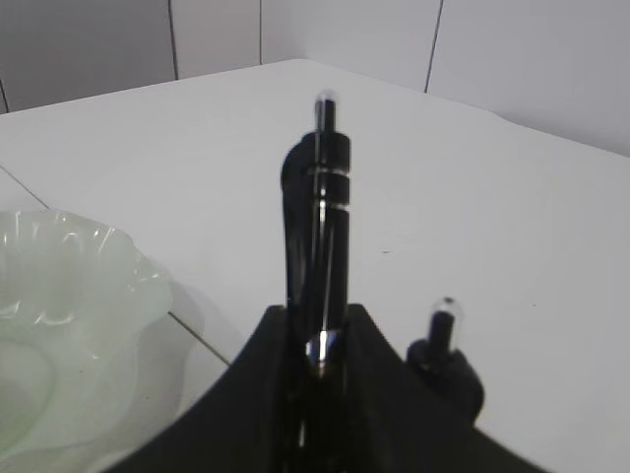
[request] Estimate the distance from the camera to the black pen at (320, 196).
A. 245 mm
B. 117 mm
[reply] B. 117 mm
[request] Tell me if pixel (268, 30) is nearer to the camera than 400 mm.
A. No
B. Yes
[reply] A. No
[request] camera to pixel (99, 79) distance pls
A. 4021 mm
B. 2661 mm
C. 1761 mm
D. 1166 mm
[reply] D. 1166 mm
